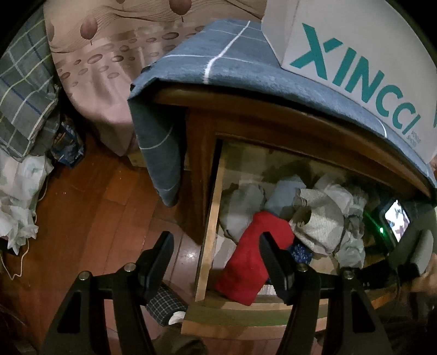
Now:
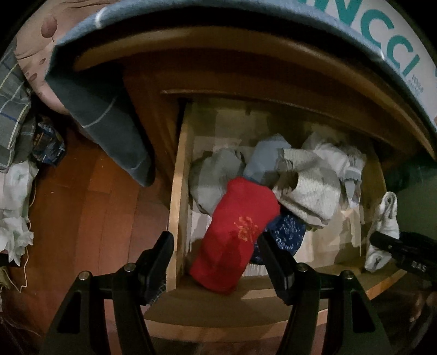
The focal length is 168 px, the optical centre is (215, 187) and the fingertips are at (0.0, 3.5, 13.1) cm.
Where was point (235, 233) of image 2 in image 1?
[256, 257]
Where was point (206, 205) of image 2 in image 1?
[232, 231]
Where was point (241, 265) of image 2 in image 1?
[260, 283]
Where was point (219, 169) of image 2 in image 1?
[246, 201]
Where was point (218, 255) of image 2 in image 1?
[242, 273]
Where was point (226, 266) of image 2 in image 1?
[247, 283]
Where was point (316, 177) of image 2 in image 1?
[325, 214]
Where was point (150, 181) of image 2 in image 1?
[174, 202]
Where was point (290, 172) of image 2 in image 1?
[304, 208]
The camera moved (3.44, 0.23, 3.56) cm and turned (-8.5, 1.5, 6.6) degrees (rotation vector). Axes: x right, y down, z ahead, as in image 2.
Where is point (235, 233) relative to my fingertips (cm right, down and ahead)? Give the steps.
Match in image 1: (256, 257)
Lens distortion: too large to triangulate
Estimated depth: about 15.6 cm
Right of the camera = (x - centre x) * depth / focal length = (235 - 215) * 15.6 / 168 = 1.9 cm
Down from the camera = (y - centre y) * depth / focal length = (233 - 187) * 15.6 / 168 = 4.3 cm
Offset = (right, down, depth) - fingertips = (1.9, 4.3, 15.6) - (0.0, 3.5, 13.1) = (1.9, 0.8, 2.5) cm
Between the fingers? no
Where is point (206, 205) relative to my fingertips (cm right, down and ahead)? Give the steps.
Match in image 1: (232, 231)
Lens distortion: small
With the camera's turn undone = (232, 231) rotated by (8.5, -1.5, -6.6) degrees = (231, 203)
Disparity in x = 231 - 206 = 25 px
Pixels from centre = 231 - 215 = 16 px
Depth = (focal length * move right - pixels from centre * move ahead) / disparity = (168 * 3.44 - 16 * 3.56) / 25 = (577.92 - 56.96) / 25 = 520.96 / 25 = 20.8 cm
Right of the camera = (x - centre x) * depth / focal length = (206 - 215) * 20.8 / 168 = -1.1 cm
Down from the camera = (y - centre y) * depth / focal length = (205 - 187) * 20.8 / 168 = 2.2 cm
Offset = (right, down, depth) - fingertips = (-1.1, 2.2, 20.8) - (0.0, 3.5, 13.1) = (-1.1, -1.3, 7.7) cm
Between the fingers? no
